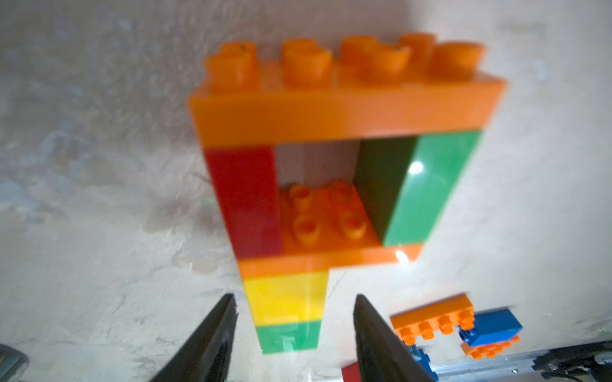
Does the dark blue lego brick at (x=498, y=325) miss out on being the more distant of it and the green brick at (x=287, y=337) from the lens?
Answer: no
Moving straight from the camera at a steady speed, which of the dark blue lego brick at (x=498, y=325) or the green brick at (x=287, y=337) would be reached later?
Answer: the dark blue lego brick
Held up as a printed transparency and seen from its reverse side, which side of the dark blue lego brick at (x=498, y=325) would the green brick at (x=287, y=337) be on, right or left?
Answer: right
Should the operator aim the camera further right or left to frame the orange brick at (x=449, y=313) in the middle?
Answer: right
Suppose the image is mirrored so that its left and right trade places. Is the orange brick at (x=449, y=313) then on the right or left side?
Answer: left
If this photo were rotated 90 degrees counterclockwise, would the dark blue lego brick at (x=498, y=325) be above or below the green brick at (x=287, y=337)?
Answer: above
